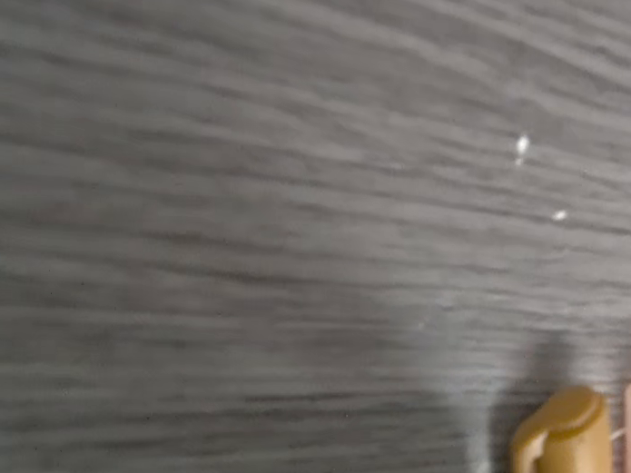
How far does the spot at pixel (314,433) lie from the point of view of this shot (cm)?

About 8.9 centimetres from the camera.

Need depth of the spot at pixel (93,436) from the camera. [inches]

I'd estimate 3.3 inches.

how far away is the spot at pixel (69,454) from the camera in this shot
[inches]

Close to 3.3 inches.

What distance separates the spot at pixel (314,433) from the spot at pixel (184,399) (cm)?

Roughly 1.8 centimetres.

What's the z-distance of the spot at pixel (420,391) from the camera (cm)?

Close to 9.2 centimetres.

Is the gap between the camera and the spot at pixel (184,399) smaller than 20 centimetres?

yes

